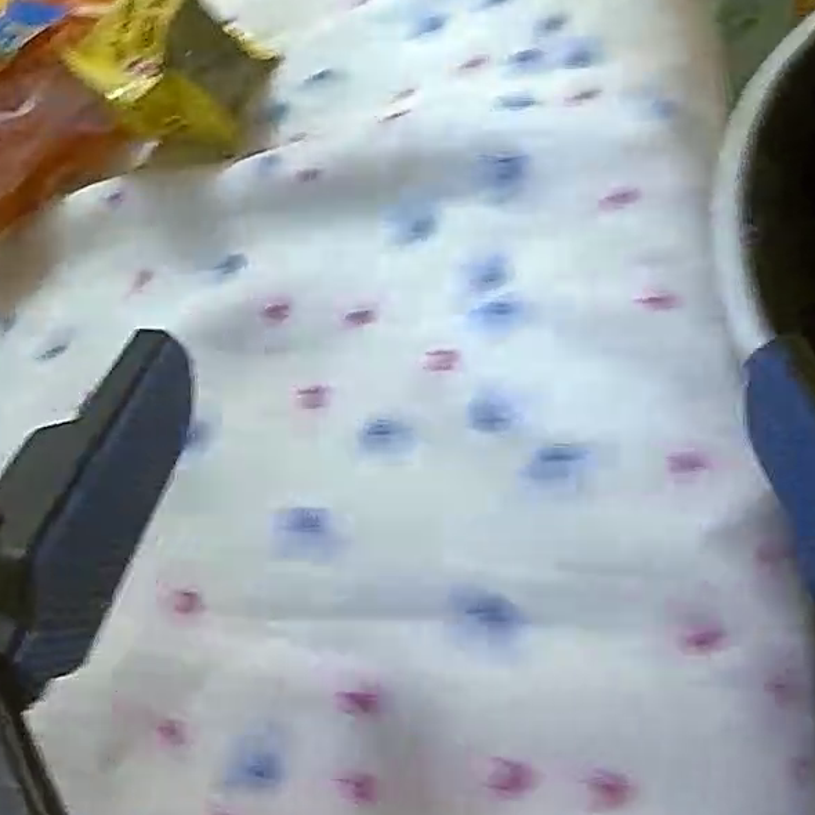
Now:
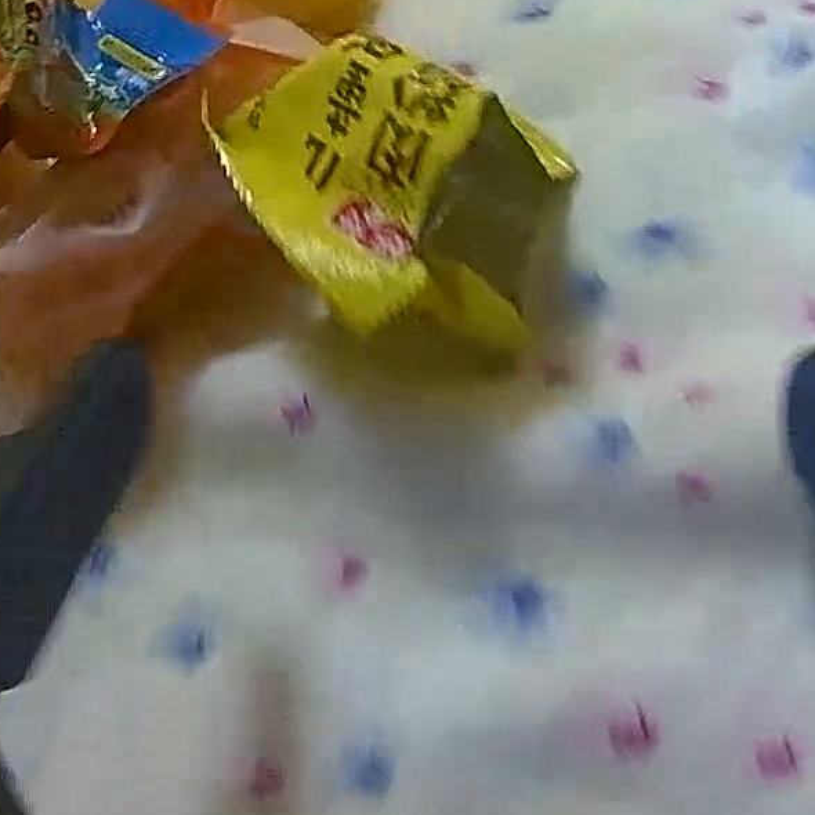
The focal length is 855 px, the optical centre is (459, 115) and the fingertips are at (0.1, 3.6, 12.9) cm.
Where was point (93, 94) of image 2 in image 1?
[1, 51]
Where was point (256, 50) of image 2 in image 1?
[91, 15]
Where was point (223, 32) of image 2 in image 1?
[72, 8]
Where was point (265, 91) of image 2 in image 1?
[92, 27]
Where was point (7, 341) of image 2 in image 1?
out of view
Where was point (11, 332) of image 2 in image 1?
out of view
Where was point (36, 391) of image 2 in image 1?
out of view
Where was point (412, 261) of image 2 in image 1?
[153, 76]
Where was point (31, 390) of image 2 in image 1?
out of view
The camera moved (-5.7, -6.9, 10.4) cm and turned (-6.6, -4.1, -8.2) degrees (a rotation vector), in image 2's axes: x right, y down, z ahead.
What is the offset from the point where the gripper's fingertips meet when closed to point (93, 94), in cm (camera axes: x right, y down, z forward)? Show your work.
Same point in image 1: (1, 51)
Lens distortion: too large to triangulate
Depth by eye ≈ 15.5 cm
Right of the camera ≈ -7.1 cm
Down from the camera ≈ -0.4 cm
Offset = (right, down, depth) - fingertips = (-7.1, -0.4, 15.5) - (0.1, 3.6, 12.9) = (-7.2, -4.0, 2.6) cm
Between the fingers? no
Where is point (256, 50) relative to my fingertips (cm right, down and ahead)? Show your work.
Same point in image 1: (91, 15)
Lens distortion: too large to triangulate
Depth by eye ≈ 17.0 cm
Right of the camera = (x - centre x) · depth / focal length = (256 - 459) · 17.0 / 855 = -4.0 cm
Down from the camera = (y - centre y) · depth / focal length = (50 - 115) · 17.0 / 855 = -1.3 cm
Offset = (right, down, depth) - fingertips = (-4.0, -1.3, 17.0) - (0.1, 3.6, 12.9) = (-4.1, -4.9, 4.1) cm
Between the fingers? no
